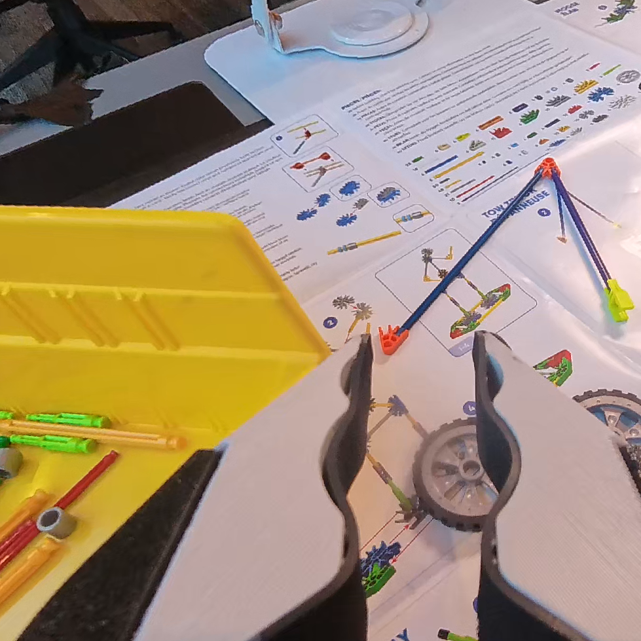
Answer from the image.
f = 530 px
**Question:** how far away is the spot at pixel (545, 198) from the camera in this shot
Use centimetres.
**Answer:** It's about 27.9 cm away.

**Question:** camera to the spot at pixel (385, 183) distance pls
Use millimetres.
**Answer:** 318 mm.

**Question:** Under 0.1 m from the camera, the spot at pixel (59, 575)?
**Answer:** no

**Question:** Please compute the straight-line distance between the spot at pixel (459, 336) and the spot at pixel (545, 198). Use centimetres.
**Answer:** Approximately 10.4 cm.

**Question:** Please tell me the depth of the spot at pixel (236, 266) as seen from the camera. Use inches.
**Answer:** About 6.5 in from the camera.

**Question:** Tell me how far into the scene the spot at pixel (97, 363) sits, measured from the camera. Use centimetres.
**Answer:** 21.7 cm, roughly.

